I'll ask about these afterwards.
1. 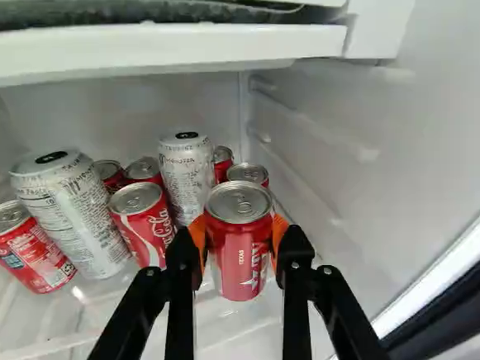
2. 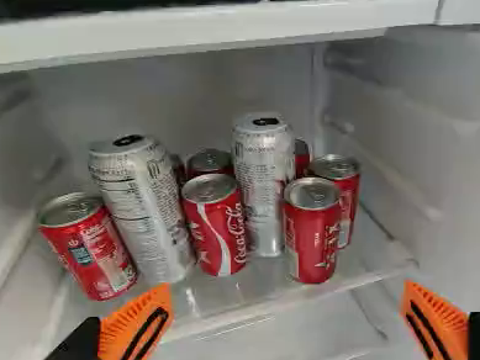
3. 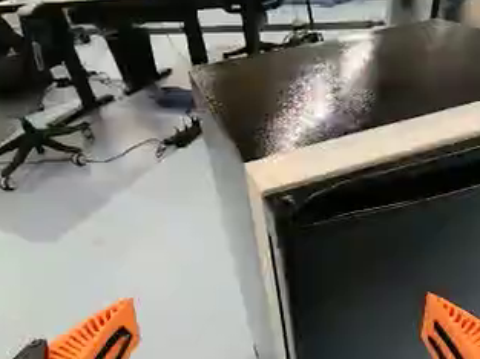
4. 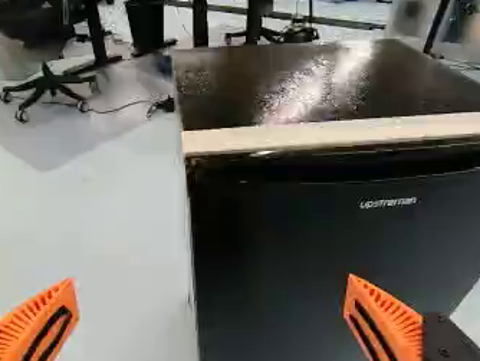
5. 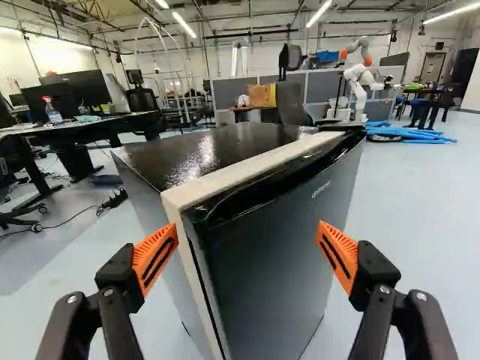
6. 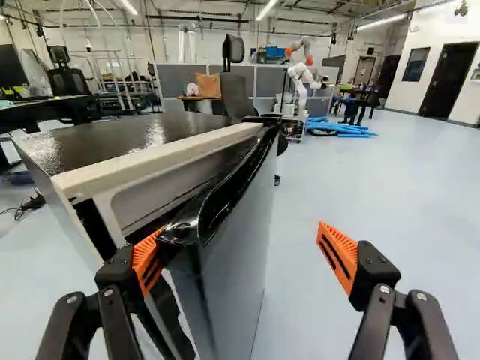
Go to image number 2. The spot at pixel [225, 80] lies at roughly 0.466 meters from the camera.
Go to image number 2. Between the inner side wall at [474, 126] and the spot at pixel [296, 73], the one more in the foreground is the inner side wall at [474, 126].
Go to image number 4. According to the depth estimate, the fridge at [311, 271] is 0.468 meters from the camera.
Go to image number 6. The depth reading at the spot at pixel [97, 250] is 0.230 meters.
